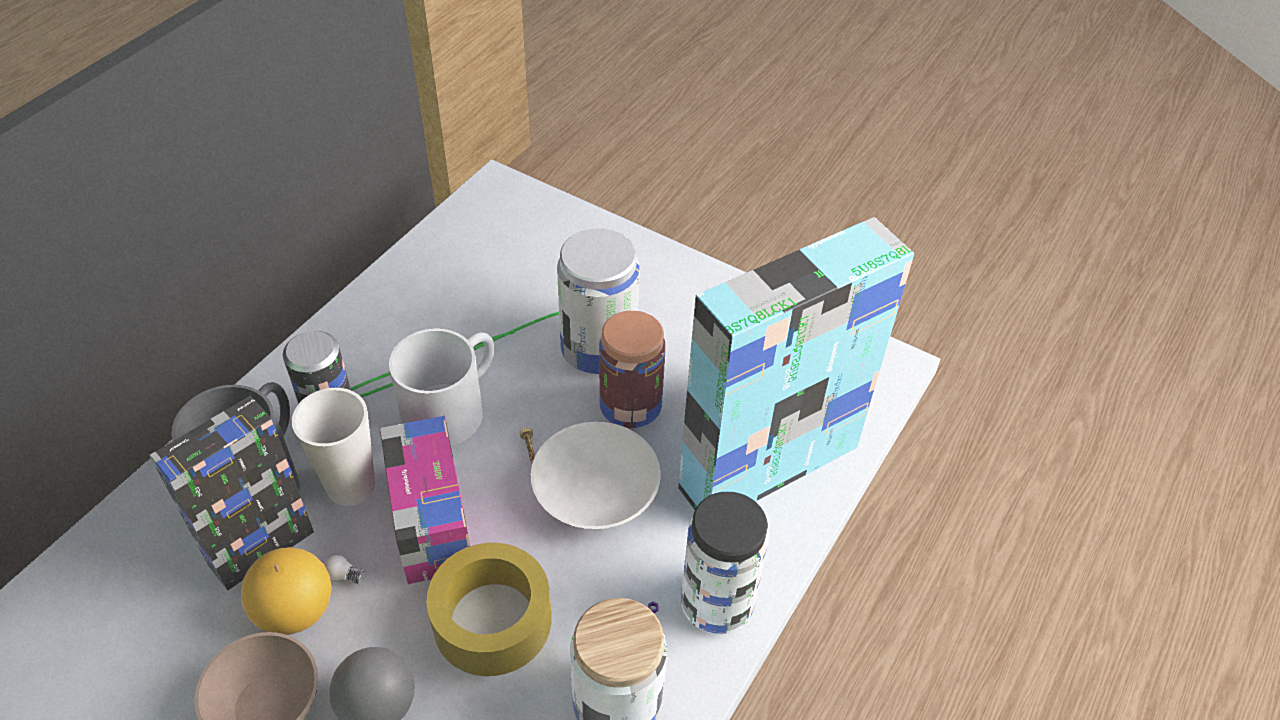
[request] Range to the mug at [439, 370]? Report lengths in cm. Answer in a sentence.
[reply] The camera is 118.6 cm from the mug at [439, 370].
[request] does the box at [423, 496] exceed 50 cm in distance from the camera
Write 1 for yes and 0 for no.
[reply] 1
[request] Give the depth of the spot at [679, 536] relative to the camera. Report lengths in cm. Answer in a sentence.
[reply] It's about 109.0 cm away.
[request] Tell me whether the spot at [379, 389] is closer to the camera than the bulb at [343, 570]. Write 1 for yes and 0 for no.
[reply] 0
